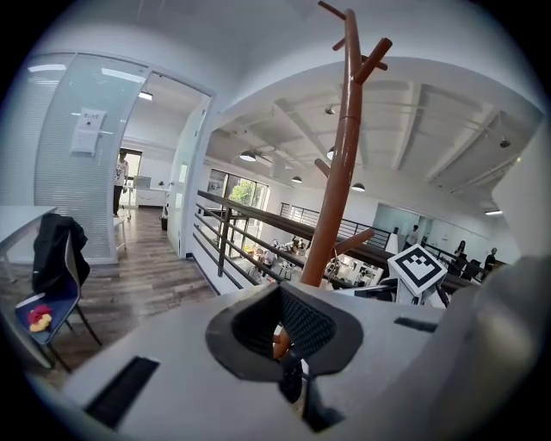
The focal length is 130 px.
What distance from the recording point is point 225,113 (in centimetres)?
145.5

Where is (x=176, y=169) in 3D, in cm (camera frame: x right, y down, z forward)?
(-177.9, -89.2, 189.7)

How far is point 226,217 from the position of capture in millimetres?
1295

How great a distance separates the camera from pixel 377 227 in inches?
188.04

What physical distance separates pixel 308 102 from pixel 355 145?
3465 mm

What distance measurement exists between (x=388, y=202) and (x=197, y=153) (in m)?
6.221

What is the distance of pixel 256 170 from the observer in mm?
5204

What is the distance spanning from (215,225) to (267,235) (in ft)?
9.176

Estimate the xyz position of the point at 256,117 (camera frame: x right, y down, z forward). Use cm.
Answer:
(-55.9, -284.4, 307.0)

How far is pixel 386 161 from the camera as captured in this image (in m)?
3.909

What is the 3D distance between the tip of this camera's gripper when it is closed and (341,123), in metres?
0.212

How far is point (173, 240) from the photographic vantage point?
184.1 centimetres

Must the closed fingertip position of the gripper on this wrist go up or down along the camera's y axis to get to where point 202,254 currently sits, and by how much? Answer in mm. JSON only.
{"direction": "down", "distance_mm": 484}

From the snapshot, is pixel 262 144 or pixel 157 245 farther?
pixel 262 144

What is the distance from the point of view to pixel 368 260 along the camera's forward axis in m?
0.525

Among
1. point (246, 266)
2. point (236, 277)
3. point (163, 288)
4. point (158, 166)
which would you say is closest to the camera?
point (163, 288)

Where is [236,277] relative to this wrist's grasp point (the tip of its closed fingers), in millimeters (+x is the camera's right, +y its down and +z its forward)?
(-500, 670, 1382)

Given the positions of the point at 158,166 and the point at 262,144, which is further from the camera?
the point at 262,144

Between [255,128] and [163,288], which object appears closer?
[163,288]

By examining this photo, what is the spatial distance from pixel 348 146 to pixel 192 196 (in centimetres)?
190.3

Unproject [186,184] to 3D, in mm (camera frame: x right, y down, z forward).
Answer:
(-1174, -453, 1478)

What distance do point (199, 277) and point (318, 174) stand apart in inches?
232.57

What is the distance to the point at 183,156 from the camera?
165.9cm

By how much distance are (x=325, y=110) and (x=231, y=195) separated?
4.400 metres

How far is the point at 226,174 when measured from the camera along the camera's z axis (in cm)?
483.3

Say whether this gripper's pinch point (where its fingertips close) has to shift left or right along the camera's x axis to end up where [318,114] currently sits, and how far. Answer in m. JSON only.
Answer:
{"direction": "right", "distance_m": 1.061}

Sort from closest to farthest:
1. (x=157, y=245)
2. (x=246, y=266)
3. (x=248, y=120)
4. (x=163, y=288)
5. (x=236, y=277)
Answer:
(x=163, y=288) < (x=236, y=277) < (x=157, y=245) < (x=248, y=120) < (x=246, y=266)
